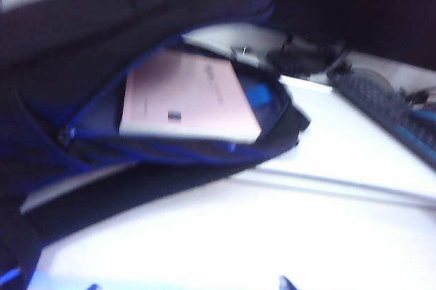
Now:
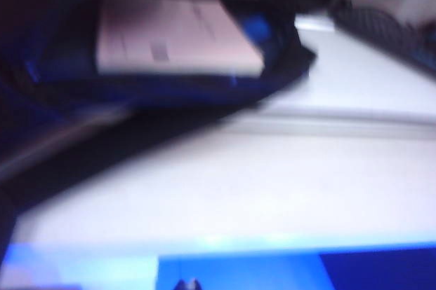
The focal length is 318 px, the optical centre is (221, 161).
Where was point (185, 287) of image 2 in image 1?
on the gripper
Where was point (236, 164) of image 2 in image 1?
[228, 214]
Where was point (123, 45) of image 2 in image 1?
[145, 111]
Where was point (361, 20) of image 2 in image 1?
[355, 88]
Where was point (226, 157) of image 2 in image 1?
[221, 206]
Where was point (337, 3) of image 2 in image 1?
[336, 69]
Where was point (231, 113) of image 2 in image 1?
[228, 171]
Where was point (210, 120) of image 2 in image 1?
[210, 175]
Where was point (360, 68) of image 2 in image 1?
[348, 134]
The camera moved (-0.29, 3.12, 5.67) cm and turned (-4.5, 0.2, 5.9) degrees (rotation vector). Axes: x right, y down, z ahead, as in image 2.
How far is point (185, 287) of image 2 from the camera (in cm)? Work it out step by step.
Same point in image 1: it moves with the camera, so can't triangulate
Depth: about 9.1 cm
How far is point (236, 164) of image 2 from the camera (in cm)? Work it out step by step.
Same point in image 1: (228, 214)
Lens distortion: small
Without the rotation = (228, 214) rotated by (4.5, -0.2, -5.9) degrees = (231, 188)
Shift in y = 188 - 164 = 24 px
Pixels from centre = 188 - 161 = 27 px
Depth = (focal length * move down - pixels from centre * move ahead) / shift = (318 * 3.12 - 27 * 5.67) / 24 = (992.16 - 153.09) / 24 = 839.07 / 24 = 35.0 cm
